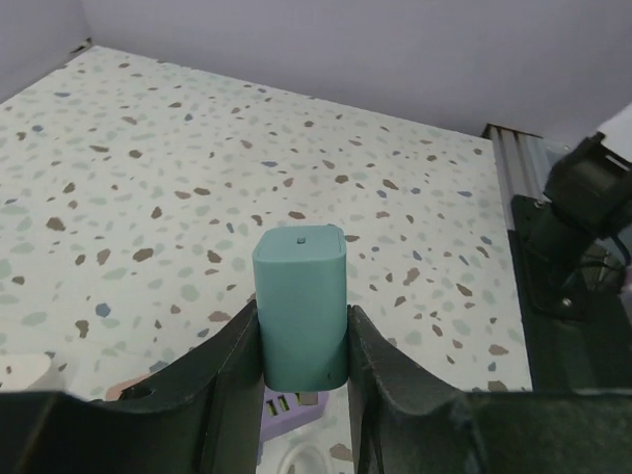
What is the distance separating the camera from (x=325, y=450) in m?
0.313

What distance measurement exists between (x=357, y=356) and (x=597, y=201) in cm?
39.4

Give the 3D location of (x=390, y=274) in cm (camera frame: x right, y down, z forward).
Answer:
(8.2, 4.2, 44.5)

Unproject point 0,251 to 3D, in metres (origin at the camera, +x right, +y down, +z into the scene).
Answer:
(-0.308, 0.014, 0.401)

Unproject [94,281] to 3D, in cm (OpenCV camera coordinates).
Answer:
(-21.3, 4.2, 39.1)

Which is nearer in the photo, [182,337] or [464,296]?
[182,337]

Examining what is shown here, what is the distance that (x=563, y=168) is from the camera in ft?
1.318

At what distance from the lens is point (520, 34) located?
60.0cm

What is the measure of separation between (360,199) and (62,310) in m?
0.346

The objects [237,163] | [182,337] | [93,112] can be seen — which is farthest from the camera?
[93,112]

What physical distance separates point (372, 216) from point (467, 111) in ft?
1.081

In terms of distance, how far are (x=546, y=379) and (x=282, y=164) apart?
39.7 centimetres

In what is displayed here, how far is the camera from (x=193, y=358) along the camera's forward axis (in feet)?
0.302

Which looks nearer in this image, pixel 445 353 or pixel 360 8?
pixel 445 353

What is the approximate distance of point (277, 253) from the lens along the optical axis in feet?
0.381

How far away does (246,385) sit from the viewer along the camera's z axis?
0.292 ft

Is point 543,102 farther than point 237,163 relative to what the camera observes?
Yes

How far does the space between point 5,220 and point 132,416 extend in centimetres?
49.4

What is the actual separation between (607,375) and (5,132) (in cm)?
74.6

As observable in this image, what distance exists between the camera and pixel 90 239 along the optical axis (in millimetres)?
425

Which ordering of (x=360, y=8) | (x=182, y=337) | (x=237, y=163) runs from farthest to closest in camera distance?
1. (x=360, y=8)
2. (x=237, y=163)
3. (x=182, y=337)

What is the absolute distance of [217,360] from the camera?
9.1cm

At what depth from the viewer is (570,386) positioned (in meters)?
0.373
